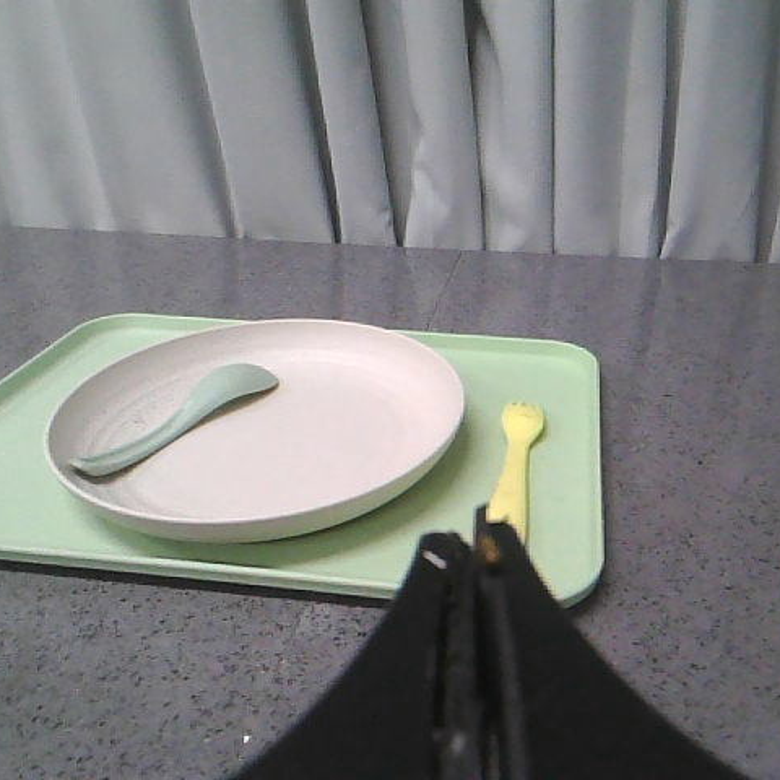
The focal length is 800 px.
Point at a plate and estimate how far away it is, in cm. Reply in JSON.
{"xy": [364, 413], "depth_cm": 48.9}
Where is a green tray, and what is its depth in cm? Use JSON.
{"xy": [7, 507], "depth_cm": 40.9}
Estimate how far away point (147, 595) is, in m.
0.356
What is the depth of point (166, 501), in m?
0.410
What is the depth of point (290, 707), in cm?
30.2
